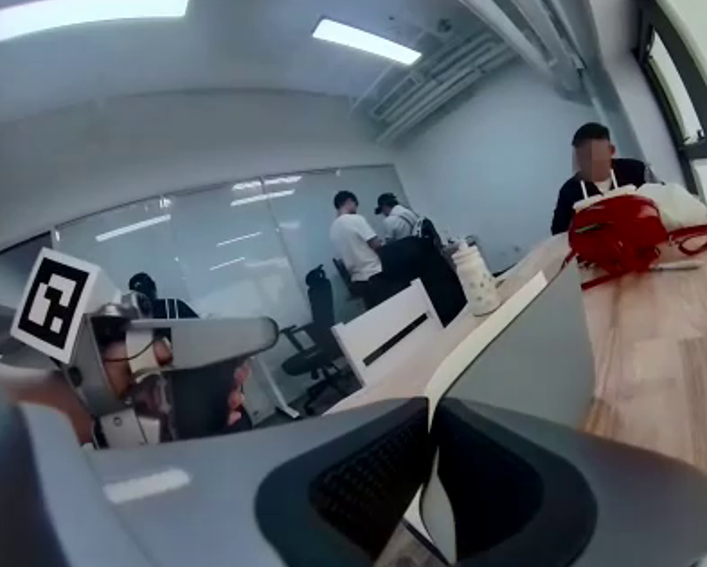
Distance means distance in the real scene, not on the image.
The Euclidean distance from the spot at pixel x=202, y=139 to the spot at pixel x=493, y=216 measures 3.69 metres.
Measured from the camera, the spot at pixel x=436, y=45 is 2.50 metres away.
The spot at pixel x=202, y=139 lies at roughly 2.73 metres from the camera.
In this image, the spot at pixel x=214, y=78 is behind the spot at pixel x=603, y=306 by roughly 2.22 metres.
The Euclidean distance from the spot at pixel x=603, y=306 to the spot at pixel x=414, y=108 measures 3.75 metres.
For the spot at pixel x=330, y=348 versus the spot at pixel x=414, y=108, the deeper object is the spot at pixel x=414, y=108.
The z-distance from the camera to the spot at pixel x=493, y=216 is 3.29 metres.
